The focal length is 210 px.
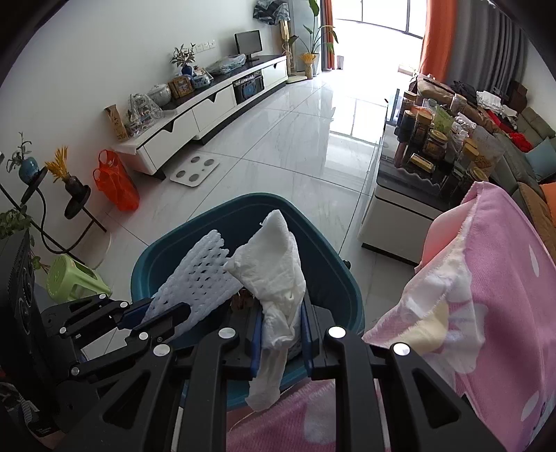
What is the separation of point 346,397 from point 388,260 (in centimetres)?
95.8

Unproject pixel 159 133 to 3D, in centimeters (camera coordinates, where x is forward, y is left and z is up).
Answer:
(108.7, 77.3, 69.6)

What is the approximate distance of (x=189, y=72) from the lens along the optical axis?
1.22 m

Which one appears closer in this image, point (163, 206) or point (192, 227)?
point (192, 227)

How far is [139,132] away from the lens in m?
1.05

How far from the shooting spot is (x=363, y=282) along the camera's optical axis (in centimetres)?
83.7

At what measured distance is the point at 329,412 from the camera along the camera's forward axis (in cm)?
8.5

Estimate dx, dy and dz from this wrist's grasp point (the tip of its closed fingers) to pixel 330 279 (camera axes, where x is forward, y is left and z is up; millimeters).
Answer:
(75, -49, 0)

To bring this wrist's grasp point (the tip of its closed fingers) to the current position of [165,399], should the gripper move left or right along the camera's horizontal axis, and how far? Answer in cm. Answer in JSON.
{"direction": "left", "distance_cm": 3.8}

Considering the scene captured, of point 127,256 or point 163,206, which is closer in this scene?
point 127,256

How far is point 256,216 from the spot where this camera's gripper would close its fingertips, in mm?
138

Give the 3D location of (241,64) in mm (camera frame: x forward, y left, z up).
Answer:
(1560, 385, 1768)

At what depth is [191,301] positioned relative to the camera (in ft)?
0.50

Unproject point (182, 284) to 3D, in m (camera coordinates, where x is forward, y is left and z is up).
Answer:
(0.149, 0.074, -0.033)

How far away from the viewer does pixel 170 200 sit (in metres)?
1.19

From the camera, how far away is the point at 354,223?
1.02 m

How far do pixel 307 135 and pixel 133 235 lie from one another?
138.5 cm

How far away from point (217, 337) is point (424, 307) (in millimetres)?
117

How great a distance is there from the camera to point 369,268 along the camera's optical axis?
2.849 ft

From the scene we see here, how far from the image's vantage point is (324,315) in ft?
0.29

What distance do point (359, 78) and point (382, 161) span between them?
115.08 inches

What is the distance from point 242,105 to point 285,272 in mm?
2034

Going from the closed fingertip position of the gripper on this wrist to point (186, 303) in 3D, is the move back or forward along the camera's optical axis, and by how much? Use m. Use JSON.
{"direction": "forward", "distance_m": 0.021}

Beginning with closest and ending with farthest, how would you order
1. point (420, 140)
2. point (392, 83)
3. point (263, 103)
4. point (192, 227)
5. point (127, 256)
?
1. point (192, 227)
2. point (420, 140)
3. point (127, 256)
4. point (263, 103)
5. point (392, 83)

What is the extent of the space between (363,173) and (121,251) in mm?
1553

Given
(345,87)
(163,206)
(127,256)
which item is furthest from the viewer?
(345,87)

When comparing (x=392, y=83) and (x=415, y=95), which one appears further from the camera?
(x=392, y=83)
